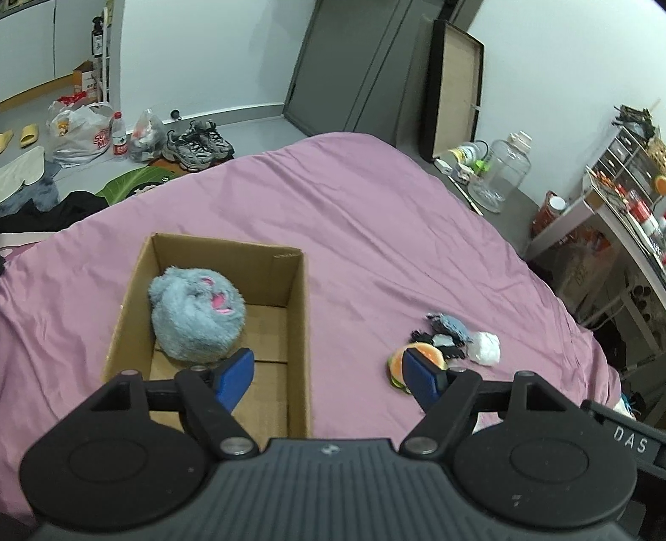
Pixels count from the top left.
- I want to know how far the pink bed sheet at (354, 216) is from the camera. [centimeters] Don't use digits.
- forty-seven centimetres
- What is the true 3D distance from the surface at (228, 105) to the surface at (534, 329)? [centimeters] Don't use digits.
- one hundred forty-nine centimetres
- Where in the image can you see the open cardboard box?
- (299, 318)
- Estimate the camera's range to the fluffy grey-blue plush. [centimeters] Don't use digits.
- twenty-four centimetres
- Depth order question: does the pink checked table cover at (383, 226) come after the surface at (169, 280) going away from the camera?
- not in this picture
- Is it the case that the white soft wad lies farther from the camera than the surface at (563, 343)?
- no
- How far is the surface at (165, 243) from where the picture was taken? [centimeters] Don't use digits.
- twenty-six centimetres
